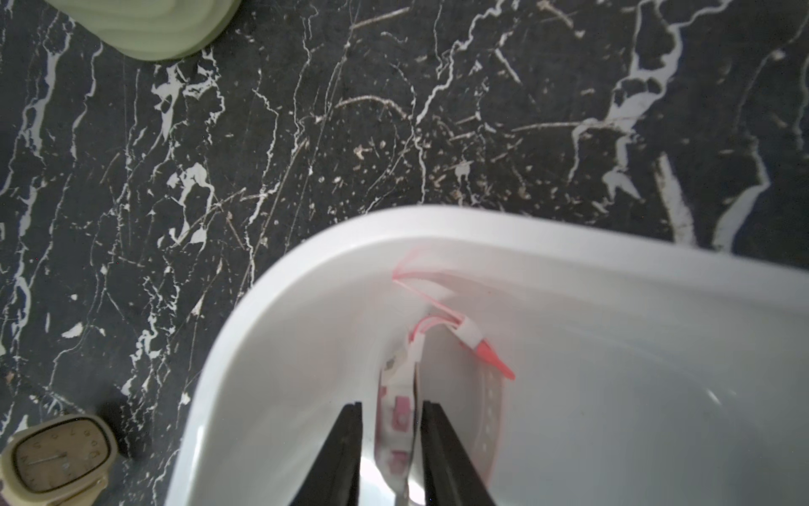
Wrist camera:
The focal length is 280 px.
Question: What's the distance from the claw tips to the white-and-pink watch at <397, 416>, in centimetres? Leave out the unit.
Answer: 1.7

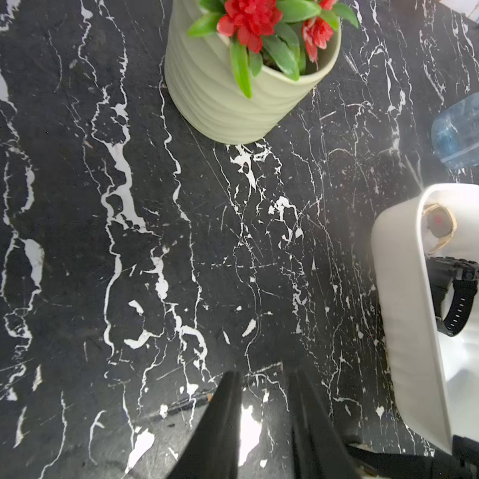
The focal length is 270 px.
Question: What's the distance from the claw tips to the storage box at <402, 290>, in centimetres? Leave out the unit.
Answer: 19.7

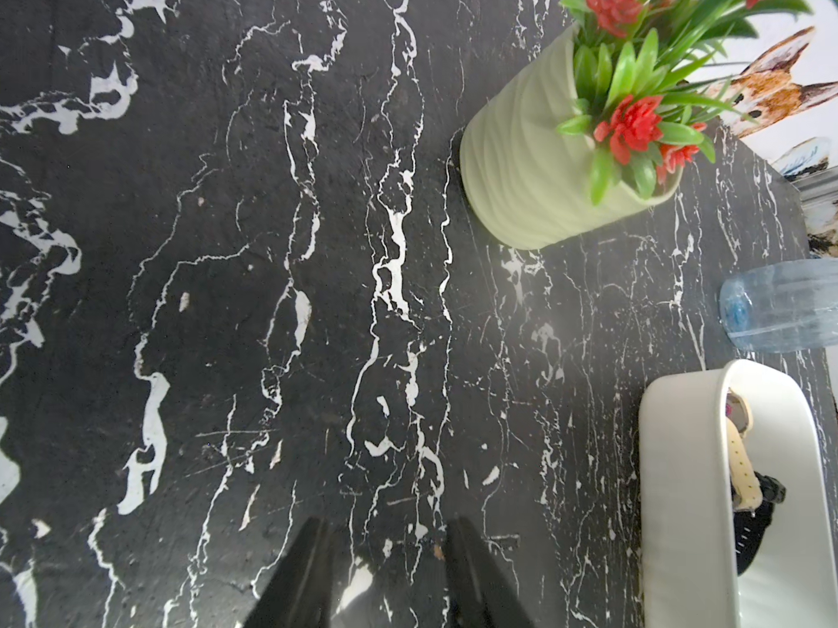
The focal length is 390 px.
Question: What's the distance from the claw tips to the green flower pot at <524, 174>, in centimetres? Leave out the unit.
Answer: 18.8

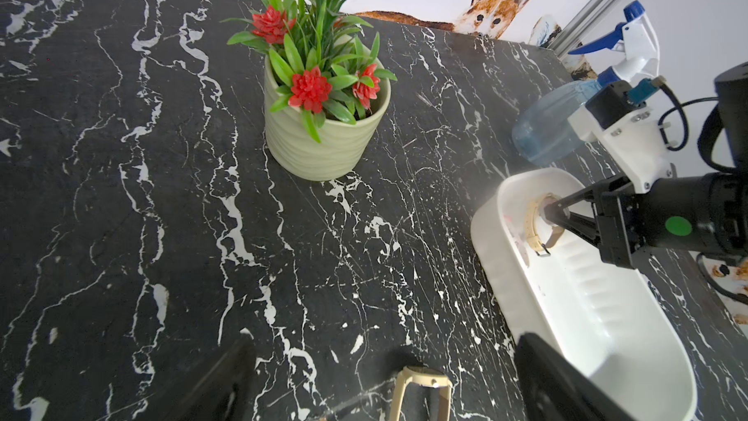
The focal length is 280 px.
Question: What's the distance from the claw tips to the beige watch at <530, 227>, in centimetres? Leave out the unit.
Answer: 30.8

